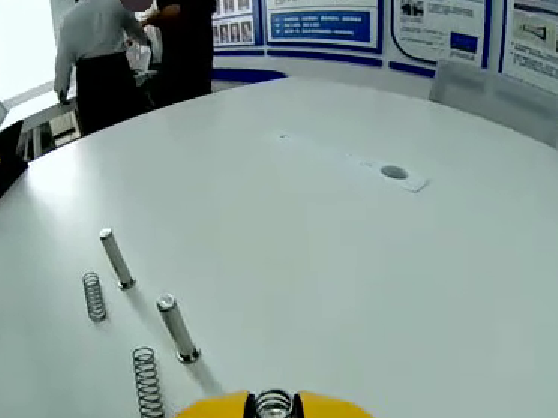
[request] what depth is the surface at column 495, row 219 at
[reply] 0.32 meters
[request] what depth is the surface at column 114, row 262 at
[reply] 0.24 meters
[request] what depth is the surface at column 416, row 304 at
[reply] 0.23 meters
[request] what depth is the surface at column 239, row 131 at
[reply] 0.59 meters
[request] what depth is the surface at column 413, row 200 at
[reply] 0.36 meters
[request] what depth is the surface at column 239, row 54 at
[reply] 3.09 meters
